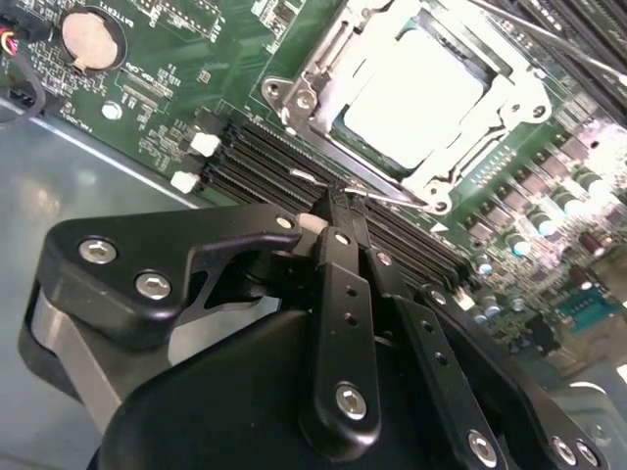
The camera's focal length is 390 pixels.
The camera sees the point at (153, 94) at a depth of 0.159 m.
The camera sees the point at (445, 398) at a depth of 0.071 m.
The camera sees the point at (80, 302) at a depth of 0.066 m.
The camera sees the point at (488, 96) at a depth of 0.149 m.
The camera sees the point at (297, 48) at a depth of 0.148 m.
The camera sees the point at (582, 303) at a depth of 0.211 m.
